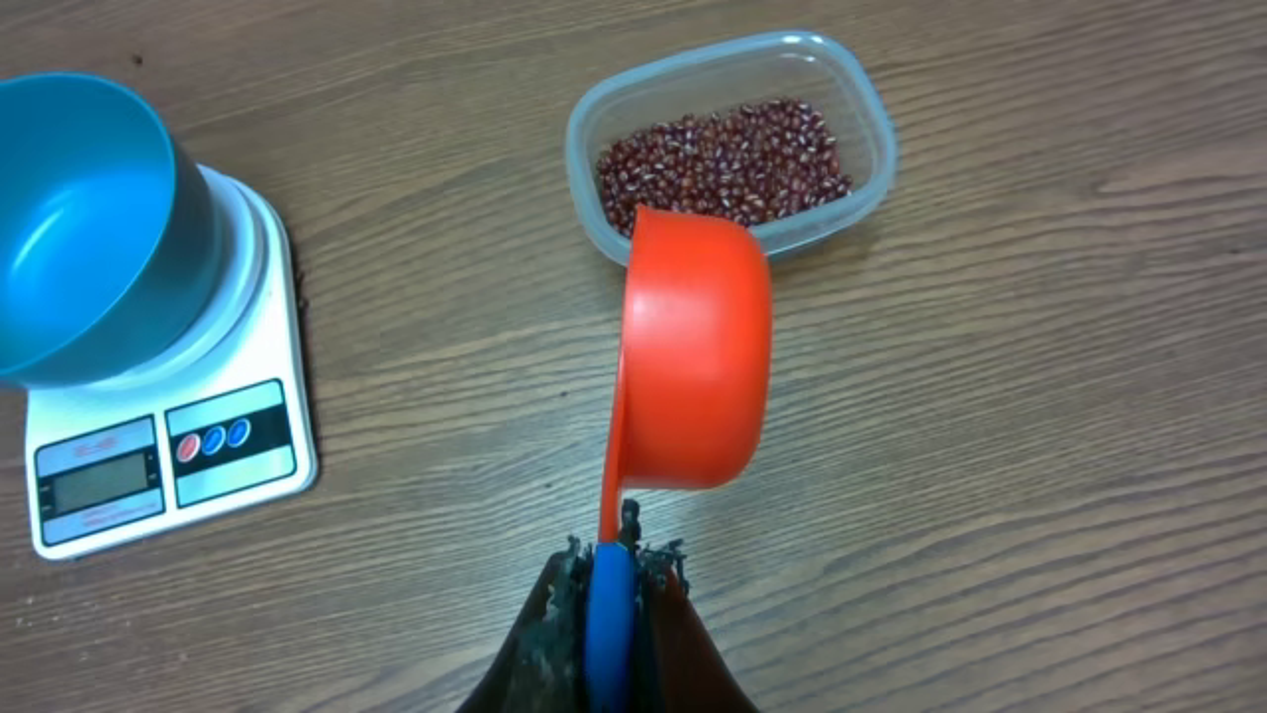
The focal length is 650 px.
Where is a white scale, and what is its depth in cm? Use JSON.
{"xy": [169, 444], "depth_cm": 34.9}
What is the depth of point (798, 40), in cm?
33.9
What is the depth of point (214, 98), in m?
0.454
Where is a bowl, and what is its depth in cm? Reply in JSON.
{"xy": [773, 66], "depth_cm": 35.2}
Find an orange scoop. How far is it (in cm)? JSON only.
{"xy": [693, 373], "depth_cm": 11.2}
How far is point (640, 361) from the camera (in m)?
0.111
